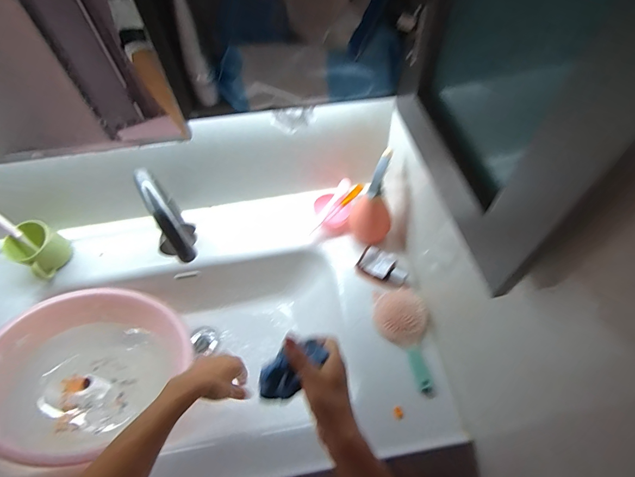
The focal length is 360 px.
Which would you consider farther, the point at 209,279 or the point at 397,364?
the point at 209,279

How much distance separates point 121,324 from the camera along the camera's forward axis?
740mm

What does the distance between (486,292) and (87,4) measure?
62.78 inches

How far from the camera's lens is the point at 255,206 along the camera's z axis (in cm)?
77.3

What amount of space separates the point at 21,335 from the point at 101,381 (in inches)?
6.33

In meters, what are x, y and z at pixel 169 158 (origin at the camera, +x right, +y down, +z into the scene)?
(-0.274, -0.149, 0.671)

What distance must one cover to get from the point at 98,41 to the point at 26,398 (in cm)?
136.6

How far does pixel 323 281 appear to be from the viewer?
2.366ft

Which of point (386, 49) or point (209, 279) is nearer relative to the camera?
point (386, 49)

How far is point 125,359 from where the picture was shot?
73.7cm

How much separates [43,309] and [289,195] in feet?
1.64

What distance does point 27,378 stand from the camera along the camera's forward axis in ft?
2.19

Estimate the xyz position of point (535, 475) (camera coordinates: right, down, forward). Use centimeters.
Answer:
(30.3, 32.7, 48.8)

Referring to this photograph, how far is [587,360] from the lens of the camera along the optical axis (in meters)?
0.51

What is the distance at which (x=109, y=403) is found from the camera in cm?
69.2

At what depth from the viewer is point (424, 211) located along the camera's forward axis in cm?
65.7

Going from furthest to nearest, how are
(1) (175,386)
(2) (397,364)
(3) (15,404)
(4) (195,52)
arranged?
(3) (15,404) → (2) (397,364) → (1) (175,386) → (4) (195,52)

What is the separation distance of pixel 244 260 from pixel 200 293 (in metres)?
0.12

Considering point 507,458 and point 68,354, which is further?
point 68,354

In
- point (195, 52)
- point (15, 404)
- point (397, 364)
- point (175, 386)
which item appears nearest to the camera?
point (195, 52)

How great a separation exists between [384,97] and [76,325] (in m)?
0.70

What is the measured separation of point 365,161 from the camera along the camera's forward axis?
0.71 meters

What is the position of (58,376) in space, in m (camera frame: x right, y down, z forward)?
(-0.488, 0.260, 0.689)
